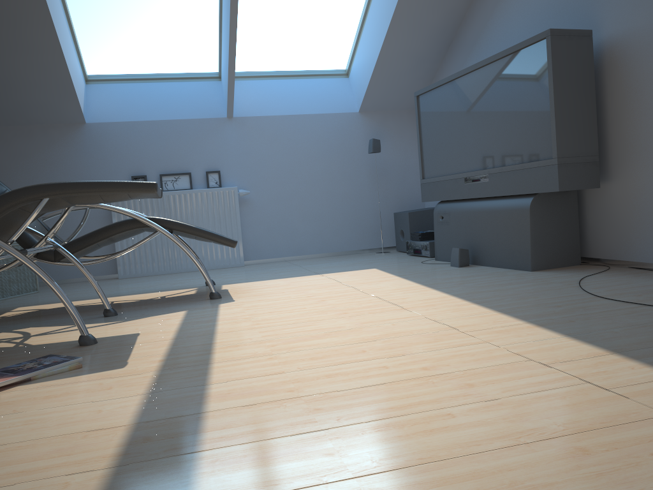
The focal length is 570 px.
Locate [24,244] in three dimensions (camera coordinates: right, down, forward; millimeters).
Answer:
(-1765, -6, 3306)

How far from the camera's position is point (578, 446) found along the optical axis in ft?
3.61

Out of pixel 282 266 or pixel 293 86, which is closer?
pixel 282 266

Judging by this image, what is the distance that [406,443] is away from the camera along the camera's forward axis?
1.18m

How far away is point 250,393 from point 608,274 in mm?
2455

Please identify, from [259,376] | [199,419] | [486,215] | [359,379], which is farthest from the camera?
[486,215]

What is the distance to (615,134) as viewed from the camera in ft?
11.3

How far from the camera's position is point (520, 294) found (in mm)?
2821

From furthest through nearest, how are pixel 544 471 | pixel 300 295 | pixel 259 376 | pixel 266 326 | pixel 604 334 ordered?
pixel 300 295 → pixel 266 326 → pixel 604 334 → pixel 259 376 → pixel 544 471

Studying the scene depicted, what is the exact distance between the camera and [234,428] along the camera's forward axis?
1.34 metres

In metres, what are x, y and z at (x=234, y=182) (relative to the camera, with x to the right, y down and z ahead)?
(-0.93, -0.63, 5.73)

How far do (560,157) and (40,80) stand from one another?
4.16 metres

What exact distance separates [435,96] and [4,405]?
12.6ft

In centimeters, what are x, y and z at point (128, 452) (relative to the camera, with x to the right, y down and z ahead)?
(-44, 46, 126)

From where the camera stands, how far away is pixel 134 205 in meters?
5.39

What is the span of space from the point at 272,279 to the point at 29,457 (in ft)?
10.2

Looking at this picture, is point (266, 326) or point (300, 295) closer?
point (266, 326)

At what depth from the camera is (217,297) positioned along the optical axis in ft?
11.6

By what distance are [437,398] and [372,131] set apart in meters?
4.90

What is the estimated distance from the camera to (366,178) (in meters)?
6.07

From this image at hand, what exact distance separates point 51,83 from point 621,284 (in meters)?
4.61

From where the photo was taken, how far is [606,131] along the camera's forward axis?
11.5 ft

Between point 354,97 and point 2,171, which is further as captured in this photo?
point 354,97
